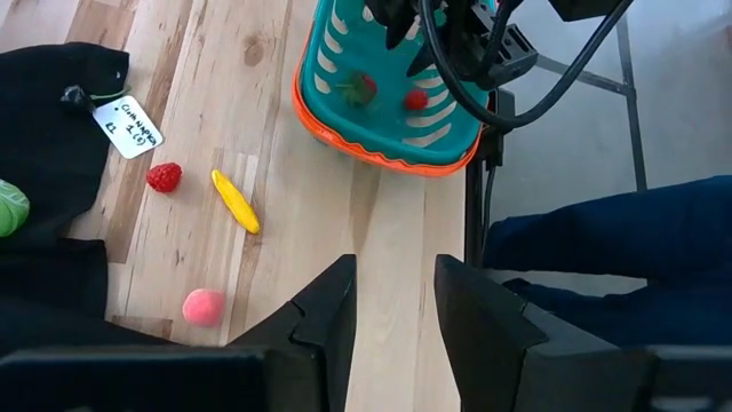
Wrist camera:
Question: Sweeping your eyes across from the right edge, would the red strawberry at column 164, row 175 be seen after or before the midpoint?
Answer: After.

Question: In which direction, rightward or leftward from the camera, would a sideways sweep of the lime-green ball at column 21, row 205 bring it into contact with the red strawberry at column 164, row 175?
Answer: Rightward.

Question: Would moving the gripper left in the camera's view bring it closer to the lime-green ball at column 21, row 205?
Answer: Yes.

